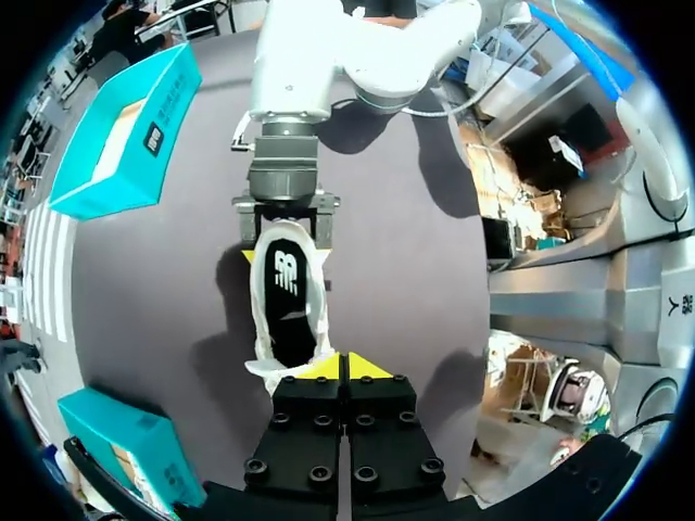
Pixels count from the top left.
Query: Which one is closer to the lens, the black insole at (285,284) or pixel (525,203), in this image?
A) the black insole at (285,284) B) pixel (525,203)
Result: A)
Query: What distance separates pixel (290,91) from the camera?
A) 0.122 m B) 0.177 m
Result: B)
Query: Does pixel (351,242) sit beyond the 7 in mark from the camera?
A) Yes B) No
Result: A)
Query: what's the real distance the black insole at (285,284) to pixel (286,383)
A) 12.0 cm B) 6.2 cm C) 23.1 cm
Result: C)
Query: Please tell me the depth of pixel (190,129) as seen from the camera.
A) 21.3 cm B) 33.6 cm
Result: B)
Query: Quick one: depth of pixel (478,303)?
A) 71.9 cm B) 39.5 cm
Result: B)
